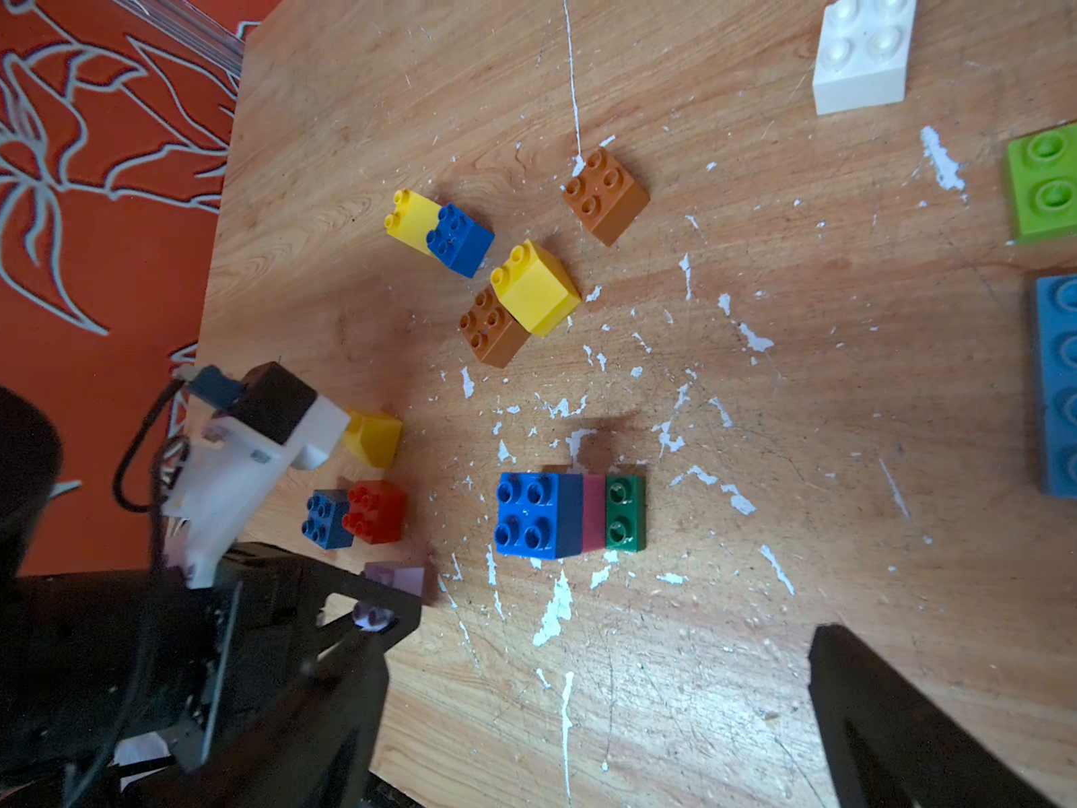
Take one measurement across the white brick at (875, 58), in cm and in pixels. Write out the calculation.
True size ≈ 3.2 cm
Edge pixels: (818, 51), (907, 62)
Size in pixels = sqrt((907 - 818)^2 + (62 - 51)^2) = 90 px
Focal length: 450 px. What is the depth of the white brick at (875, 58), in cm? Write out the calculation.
Distance = focal length * true size / size in pixels = 450 * 3.2 / 90 = 16.0 cm
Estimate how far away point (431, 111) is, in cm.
36.1
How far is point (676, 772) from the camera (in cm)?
18.9
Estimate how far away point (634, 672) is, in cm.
20.5
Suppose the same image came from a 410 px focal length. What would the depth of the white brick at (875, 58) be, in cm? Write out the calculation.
Distance = focal length * true size / size in pixels = 410 * 3.2 / 90 = 14.6 cm
